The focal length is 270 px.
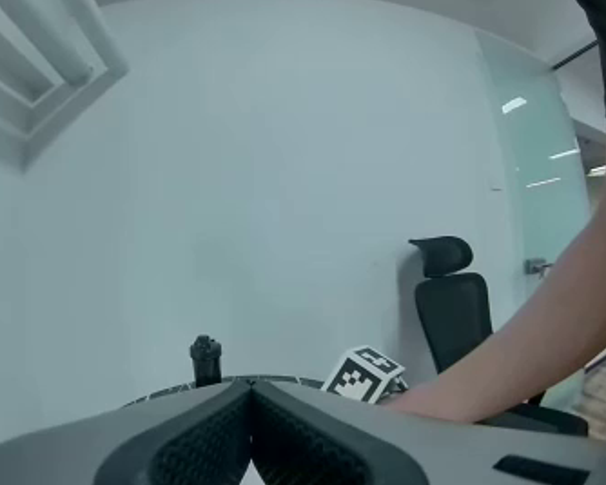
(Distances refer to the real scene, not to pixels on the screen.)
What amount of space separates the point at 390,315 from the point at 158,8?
194.7 cm

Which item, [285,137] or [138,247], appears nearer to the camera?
[138,247]

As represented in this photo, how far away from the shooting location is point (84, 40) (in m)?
0.802

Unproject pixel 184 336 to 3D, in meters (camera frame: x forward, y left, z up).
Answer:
(1.016, 0.482, -0.393)

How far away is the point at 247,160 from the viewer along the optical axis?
3.677 feet

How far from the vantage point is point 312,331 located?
1.133 metres

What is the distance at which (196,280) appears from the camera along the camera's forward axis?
1.044 meters

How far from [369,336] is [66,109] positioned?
1.792 meters

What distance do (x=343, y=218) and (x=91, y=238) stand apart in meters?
1.100

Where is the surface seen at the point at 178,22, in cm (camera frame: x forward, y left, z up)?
(109.4, 58.2, 114.0)

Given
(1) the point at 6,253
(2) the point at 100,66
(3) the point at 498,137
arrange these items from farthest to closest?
(3) the point at 498,137 > (2) the point at 100,66 > (1) the point at 6,253

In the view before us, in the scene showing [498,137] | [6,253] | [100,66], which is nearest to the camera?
[6,253]

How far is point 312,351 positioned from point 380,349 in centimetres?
31.6

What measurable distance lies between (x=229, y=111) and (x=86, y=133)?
0.679 metres

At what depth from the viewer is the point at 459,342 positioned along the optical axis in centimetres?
104.8

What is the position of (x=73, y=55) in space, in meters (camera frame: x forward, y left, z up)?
(0.811, 0.959, 0.854)

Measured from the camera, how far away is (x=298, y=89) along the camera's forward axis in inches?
46.97

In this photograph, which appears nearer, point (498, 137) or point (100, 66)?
point (100, 66)

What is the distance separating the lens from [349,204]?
1204 millimetres

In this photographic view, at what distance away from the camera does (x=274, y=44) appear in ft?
3.897

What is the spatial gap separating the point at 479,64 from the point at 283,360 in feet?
6.754

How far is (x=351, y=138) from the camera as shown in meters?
1.229
